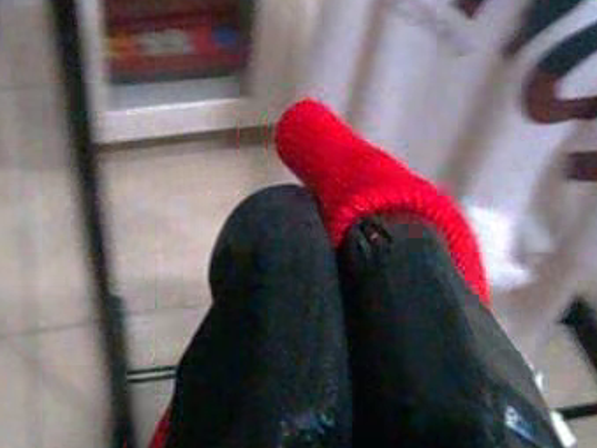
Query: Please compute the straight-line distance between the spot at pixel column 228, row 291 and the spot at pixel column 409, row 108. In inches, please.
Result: It's about 21.0 in.
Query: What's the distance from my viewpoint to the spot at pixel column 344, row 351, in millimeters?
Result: About 66 mm.
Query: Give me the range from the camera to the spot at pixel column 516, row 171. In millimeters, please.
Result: Close to 522 mm.
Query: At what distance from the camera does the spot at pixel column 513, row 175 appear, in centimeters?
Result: Roughly 52.6 cm from the viewpoint.
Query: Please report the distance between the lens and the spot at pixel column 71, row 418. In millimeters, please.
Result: Maybe 894 mm.
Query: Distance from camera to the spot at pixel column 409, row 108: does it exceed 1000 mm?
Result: No
